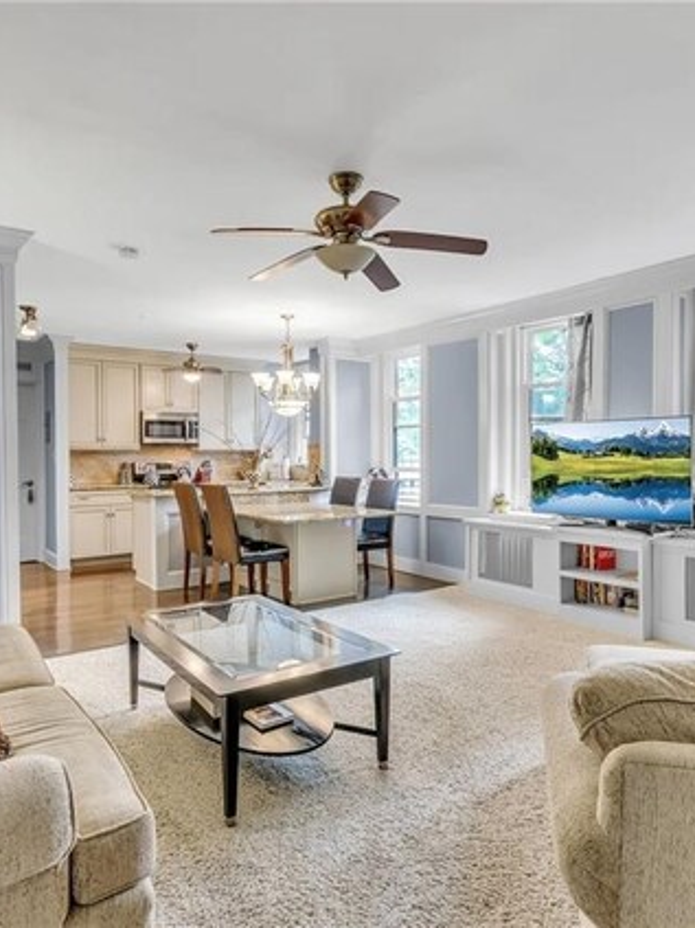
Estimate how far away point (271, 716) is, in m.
2.562
